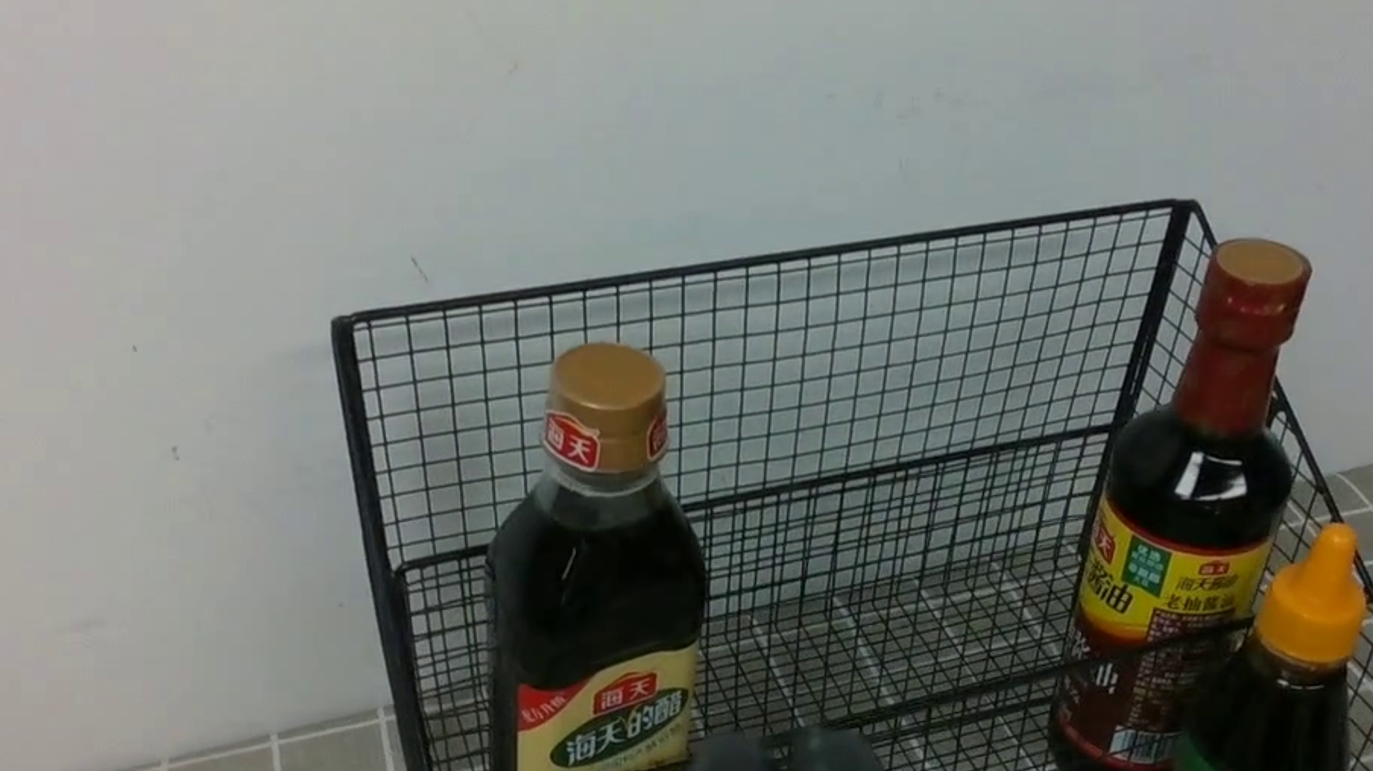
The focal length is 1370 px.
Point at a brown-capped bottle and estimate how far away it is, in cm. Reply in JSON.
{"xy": [1199, 468], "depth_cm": 49.3}
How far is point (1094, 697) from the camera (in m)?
0.581
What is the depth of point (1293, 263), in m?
0.453
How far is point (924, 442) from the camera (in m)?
0.676
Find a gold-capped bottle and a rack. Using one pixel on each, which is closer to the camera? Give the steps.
Gold-capped bottle: at (599, 585), depth ≈ 41.4 cm
Rack: at (915, 372), depth ≈ 64.6 cm
Comparison: 41.4 < 64.6
Closer to the camera: gold-capped bottle
